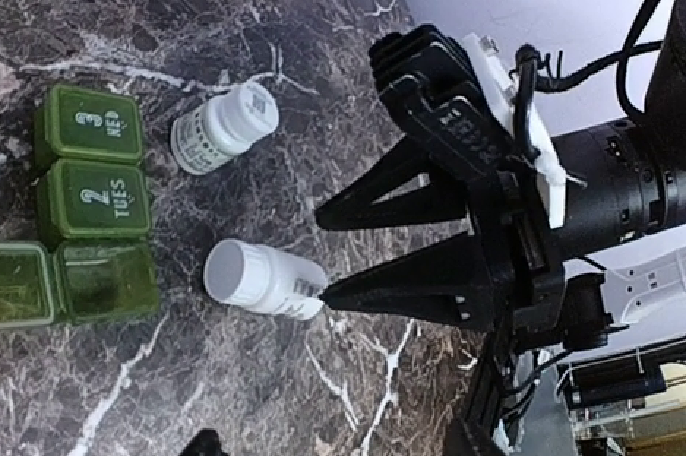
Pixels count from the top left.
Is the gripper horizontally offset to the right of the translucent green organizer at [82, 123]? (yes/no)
yes
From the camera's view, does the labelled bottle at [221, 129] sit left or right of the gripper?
left
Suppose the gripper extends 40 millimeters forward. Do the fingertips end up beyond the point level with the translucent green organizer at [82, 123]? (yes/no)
no
